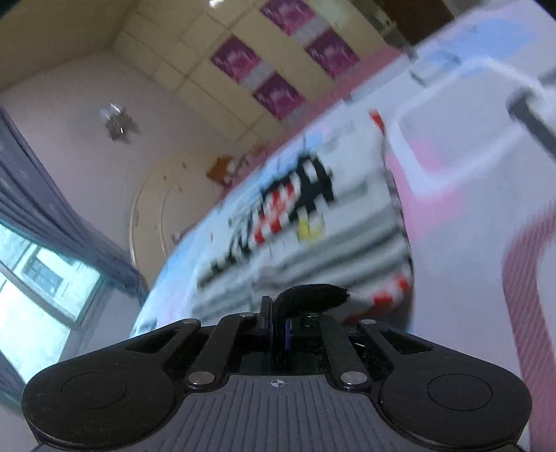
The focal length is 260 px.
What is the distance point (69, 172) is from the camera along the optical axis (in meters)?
1.32

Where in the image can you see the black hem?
(313, 294)

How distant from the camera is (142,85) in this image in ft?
7.37

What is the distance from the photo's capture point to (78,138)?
57.42 inches

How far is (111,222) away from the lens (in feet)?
4.80

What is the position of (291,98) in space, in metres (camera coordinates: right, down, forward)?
(0.141, -1.563, 2.557)

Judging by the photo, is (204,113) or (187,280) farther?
(204,113)

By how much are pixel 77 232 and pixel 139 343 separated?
157.4cm

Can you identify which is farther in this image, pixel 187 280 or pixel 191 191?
pixel 191 191

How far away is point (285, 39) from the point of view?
82.51 inches

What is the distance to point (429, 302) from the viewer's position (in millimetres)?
190

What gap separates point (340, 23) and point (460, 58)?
2.43 meters

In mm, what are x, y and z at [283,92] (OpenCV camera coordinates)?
(56, -1617, 2515)

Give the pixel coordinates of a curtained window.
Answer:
(42,278)

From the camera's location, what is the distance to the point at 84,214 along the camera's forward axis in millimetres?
1325

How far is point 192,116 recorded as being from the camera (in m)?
2.63

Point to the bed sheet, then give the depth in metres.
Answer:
(469,181), 0.217 metres

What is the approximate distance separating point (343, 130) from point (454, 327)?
506mm

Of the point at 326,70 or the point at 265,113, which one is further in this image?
the point at 265,113

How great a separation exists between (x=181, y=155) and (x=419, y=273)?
2360mm
